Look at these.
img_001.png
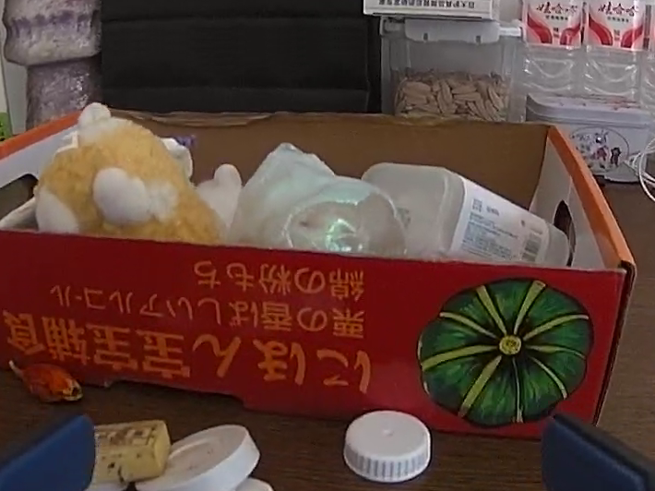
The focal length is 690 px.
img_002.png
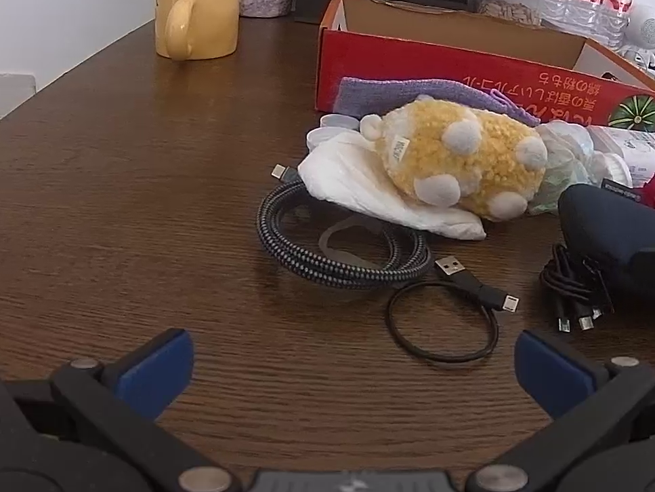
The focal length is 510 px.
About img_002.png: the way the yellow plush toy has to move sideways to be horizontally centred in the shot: left.
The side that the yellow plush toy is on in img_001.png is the left.
